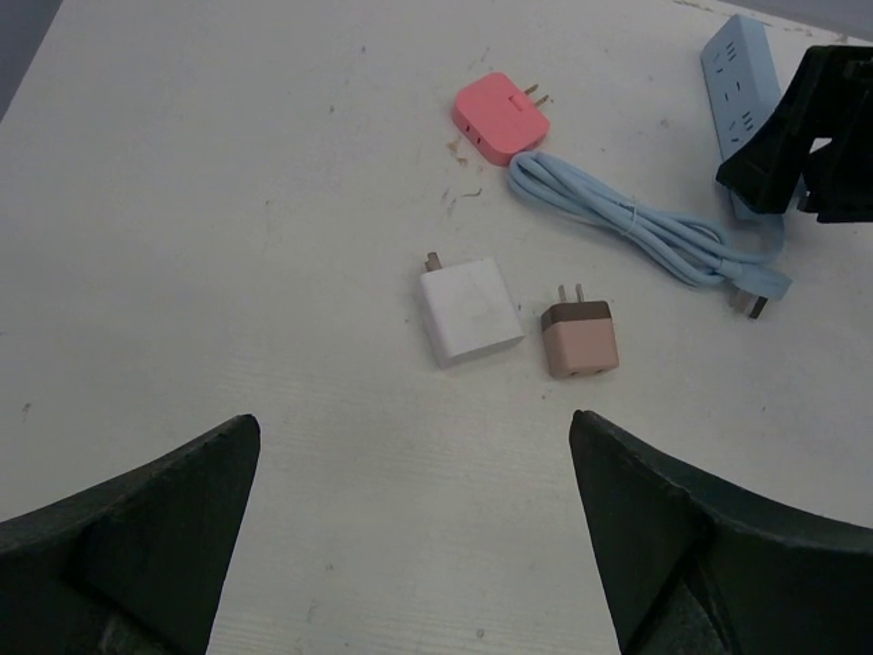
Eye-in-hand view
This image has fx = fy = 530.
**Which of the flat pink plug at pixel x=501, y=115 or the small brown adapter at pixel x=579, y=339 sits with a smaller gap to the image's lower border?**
The small brown adapter

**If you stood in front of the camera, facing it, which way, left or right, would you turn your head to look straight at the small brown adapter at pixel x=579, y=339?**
Left

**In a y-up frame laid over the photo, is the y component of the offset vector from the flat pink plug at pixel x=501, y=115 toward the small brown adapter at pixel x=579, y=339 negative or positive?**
Negative

